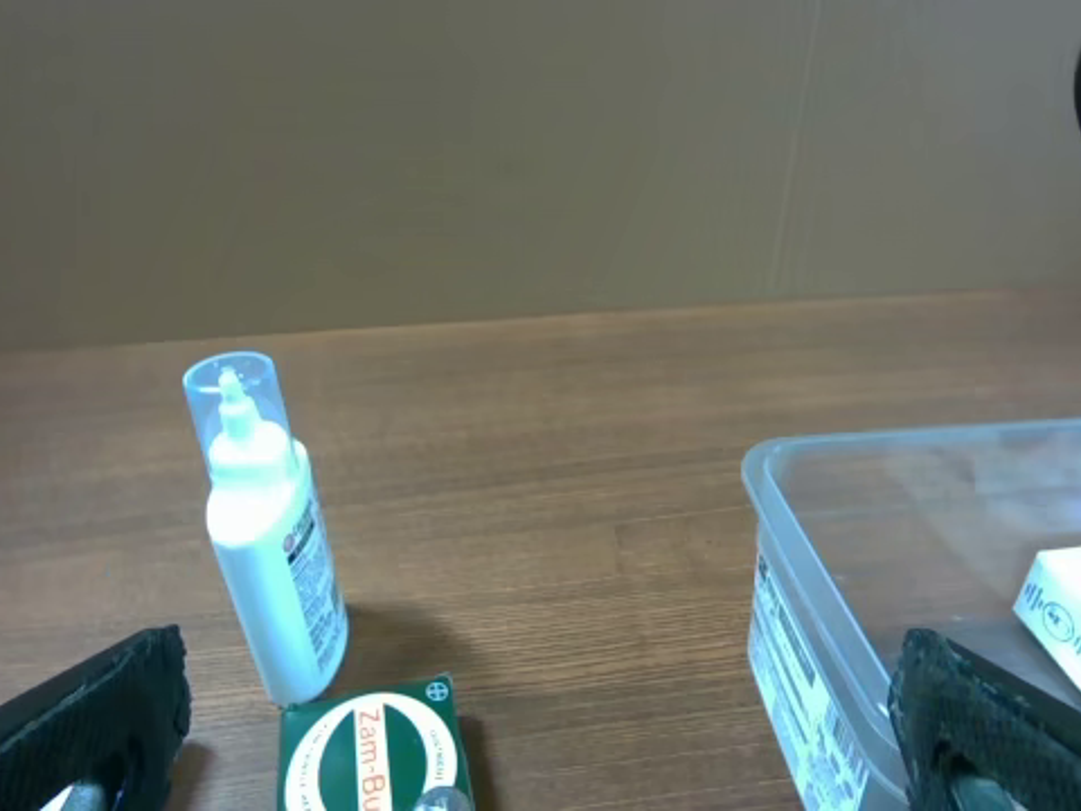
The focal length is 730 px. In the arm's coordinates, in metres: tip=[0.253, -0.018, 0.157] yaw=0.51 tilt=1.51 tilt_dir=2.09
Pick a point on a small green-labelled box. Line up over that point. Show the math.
Small green-labelled box: pixel (370, 751)
Spot straight below the gripper: below the image
Gap right in the image ≈ -0.062 m
Gap up in the image ≈ 0.087 m
Image right, in the arm's axes = (cos(yaw), sin(yaw)) = (cos(0.51), sin(0.51)) = (0.873, 0.488)
Image up, in the arm's axes = (-sin(yaw), cos(yaw)) = (-0.488, 0.873)
Move = gap right × image right + gap up × image up = -0.062 × (0.873, 0.488) + 0.087 × (-0.488, 0.873) = (-0.097, 0.046) m
New position = tip + move = (0.253, -0.018) + (-0.097, 0.046) = (0.156, 0.028) m
Distance to move = √((-0.097)² + 0.046²) = 0.107 m
Lined up before moving (within 0.02 m)? 0.107 ≥ 0.02, so no
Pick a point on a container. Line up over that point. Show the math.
Container: pixel (910, 517)
Spot straight below the gripper: below the image
Gap right in the image ≈ 0.143 m
Gap up in the image ≈ 0.166 m
Image right, in the arm's axes = (cos(yaw), sin(yaw)) = (cos(0.51), sin(0.51)) = (0.873, 0.488)
Image up, in the arm's axes = (-sin(yaw), cos(yaw)) = (-0.488, 0.873)
Move = gap right × image right + gap up × image up = 0.143 × (0.873, 0.488) + 0.166 × (-0.488, 0.873) = (0.044, 0.215) m
New position = tip + move = (0.253, -0.018) + (0.044, 0.215) = (0.297, 0.197) m
Distance to move = √(0.044² + 0.215²) = 0.219 m
Lined up before moving (within 0.02 m)? 0.219 ≥ 0.02, so no
